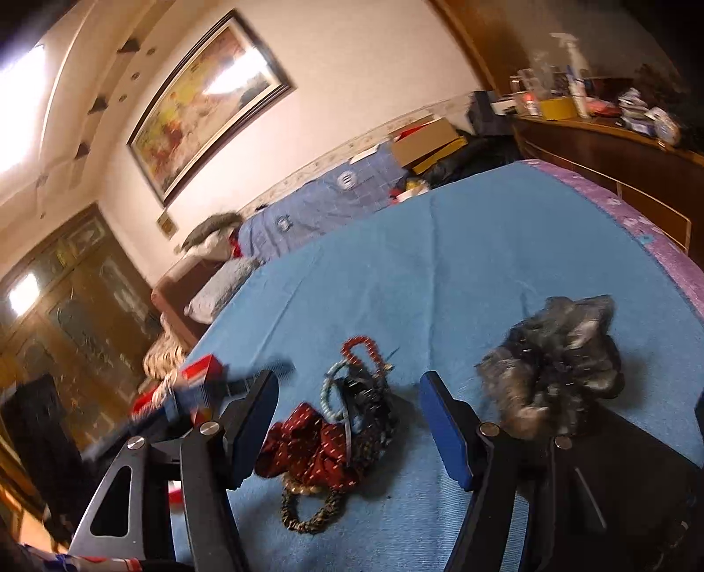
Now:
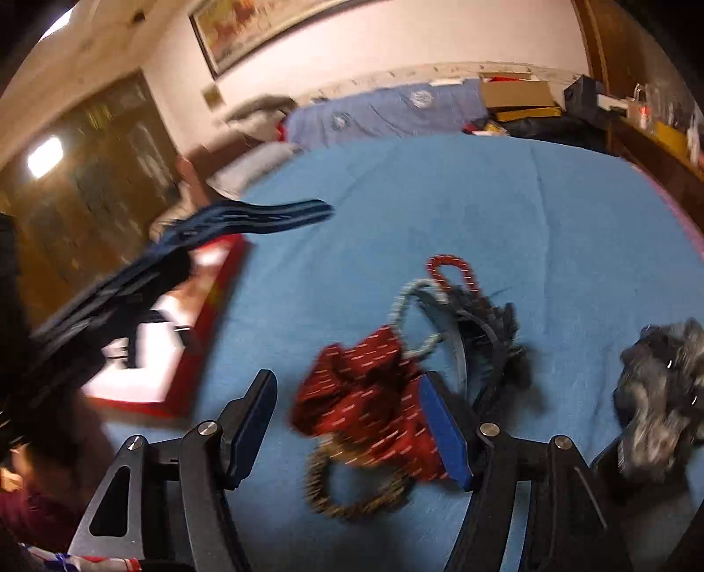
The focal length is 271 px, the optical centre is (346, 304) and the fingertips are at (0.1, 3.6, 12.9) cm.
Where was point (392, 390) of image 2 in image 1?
[310, 441]
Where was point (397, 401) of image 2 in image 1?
[315, 447]
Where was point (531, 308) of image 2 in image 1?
[418, 356]
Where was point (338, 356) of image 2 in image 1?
[279, 428]
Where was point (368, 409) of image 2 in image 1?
[290, 452]
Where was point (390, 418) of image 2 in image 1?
[308, 457]
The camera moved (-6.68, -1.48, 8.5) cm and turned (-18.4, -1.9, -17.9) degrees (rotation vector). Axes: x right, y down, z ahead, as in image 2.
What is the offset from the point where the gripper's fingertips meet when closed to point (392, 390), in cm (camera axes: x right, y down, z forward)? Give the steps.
Same point in image 1: (310, 441)
Lens distortion: too large to triangulate
Estimated depth: about 12.6 cm
Right of the camera: about 2.3 cm
Down from the camera: about 4.2 cm
From the fingertips = (right, down, depth) - fingertips = (2.3, 4.2, 12.6) - (0.1, 3.6, 12.9) = (2.2, 0.6, -0.3) cm
Would closing now pinch that exact spot? maybe
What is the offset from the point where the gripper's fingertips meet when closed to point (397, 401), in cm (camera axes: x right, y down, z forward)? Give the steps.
Same point in image 1: (315, 447)
Lens distortion: too large to triangulate
Estimated depth: about 12.2 cm
Right of the camera: about 2.5 cm
Down from the camera: about 4.6 cm
From the fingertips = (right, down, depth) - fingertips = (2.5, 4.6, 12.2) - (0.1, 3.6, 12.9) = (2.4, 1.0, -0.7) cm
Would closing now pinch that exact spot? maybe
